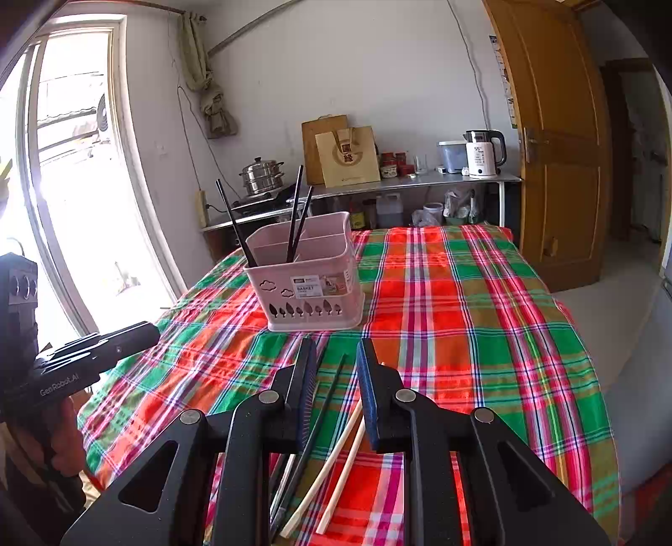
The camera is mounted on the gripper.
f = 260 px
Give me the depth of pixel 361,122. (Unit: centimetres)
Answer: Approximately 138.8 cm.
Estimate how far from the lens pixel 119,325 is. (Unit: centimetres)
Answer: Estimated at 211.1 cm.
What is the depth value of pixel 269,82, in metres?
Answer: Around 1.338 m.
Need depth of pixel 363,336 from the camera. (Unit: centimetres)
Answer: Close to 33.2 cm.
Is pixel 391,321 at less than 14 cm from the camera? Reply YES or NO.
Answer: NO.
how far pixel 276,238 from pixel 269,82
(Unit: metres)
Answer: Looks like 1.633 m.
